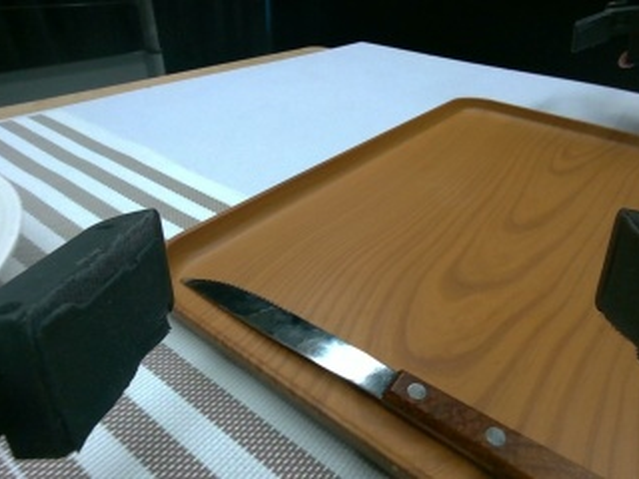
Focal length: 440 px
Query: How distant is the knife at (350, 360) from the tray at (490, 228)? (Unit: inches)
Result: 5.3 in
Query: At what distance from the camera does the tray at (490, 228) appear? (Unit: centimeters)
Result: 24.6 cm
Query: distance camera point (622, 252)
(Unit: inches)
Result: 3.0 in
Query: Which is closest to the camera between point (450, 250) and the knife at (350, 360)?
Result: the knife at (350, 360)
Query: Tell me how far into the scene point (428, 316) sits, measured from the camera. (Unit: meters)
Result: 0.185 m
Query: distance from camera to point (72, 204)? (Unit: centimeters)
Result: 26.2 cm
